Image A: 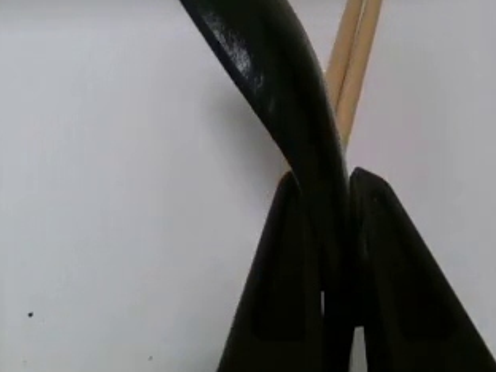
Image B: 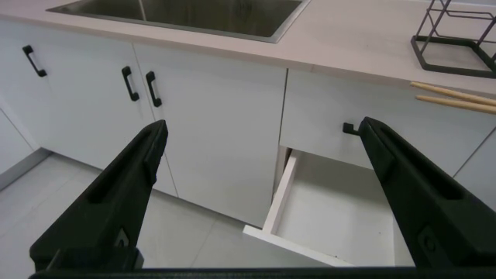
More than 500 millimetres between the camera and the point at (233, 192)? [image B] yes
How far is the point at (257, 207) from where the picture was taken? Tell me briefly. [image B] Somewhere near 848 millimetres.
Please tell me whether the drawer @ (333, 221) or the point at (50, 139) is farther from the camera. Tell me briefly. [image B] Probably the point at (50, 139).
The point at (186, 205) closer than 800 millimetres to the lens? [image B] no
